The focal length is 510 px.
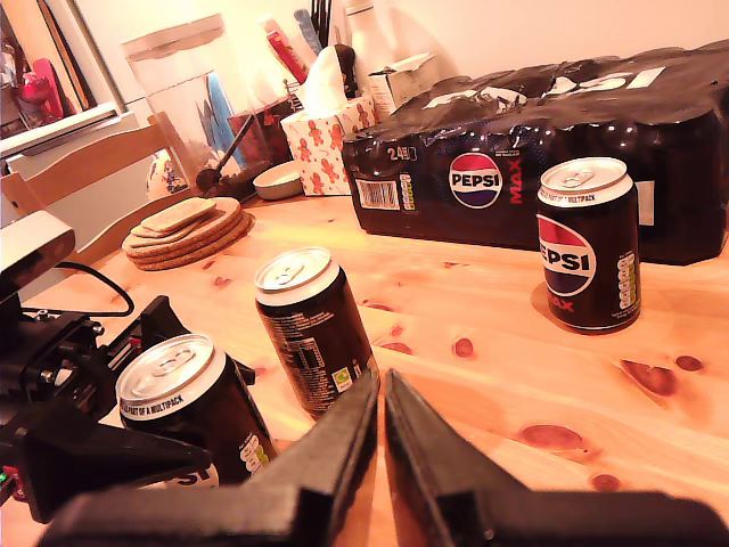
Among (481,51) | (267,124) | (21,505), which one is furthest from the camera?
(267,124)

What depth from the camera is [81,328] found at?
30.4 centimetres

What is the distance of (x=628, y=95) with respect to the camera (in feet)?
1.50

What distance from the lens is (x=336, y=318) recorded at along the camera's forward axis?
34.1 cm

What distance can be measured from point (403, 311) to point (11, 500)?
34.7cm

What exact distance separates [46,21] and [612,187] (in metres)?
2.17

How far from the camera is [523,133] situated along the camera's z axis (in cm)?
46.1

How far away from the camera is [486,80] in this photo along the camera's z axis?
66.7cm

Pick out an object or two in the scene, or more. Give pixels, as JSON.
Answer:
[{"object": "multipack", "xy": [547, 160]}]

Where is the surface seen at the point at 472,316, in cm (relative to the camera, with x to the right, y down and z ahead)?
(8.6, 3.4, 44.1)

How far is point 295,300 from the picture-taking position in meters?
0.33

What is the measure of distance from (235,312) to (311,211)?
267 millimetres

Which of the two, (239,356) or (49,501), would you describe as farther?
(239,356)

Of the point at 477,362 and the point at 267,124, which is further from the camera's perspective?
the point at 267,124

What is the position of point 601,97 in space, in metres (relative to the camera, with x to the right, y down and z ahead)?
(0.209, -0.163, 0.471)

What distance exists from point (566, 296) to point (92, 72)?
205.6 cm

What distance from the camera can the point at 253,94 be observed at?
99.5 cm

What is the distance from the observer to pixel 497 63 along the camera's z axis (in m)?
0.73
